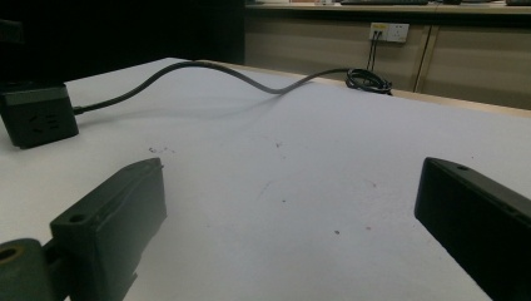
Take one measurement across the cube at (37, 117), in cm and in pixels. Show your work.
Physical size ≈ 6.2 cm
Edge pixels: (29, 83), (44, 143)
Size in the image = √((44 − 29)² + (143 − 83)²) = 62 px
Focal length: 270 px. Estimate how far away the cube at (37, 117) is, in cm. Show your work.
Depth = focal length × physical size ÷ size in the image = 270 × 6.2 ÷ 62 = 27.0 cm
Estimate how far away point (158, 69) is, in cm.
58.2
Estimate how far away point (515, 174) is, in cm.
23.4
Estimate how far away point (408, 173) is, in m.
0.239
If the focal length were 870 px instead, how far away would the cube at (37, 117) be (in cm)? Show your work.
Depth = focal length × physical size ÷ size in the image = 870 × 6.2 ÷ 62 = 87.0 cm
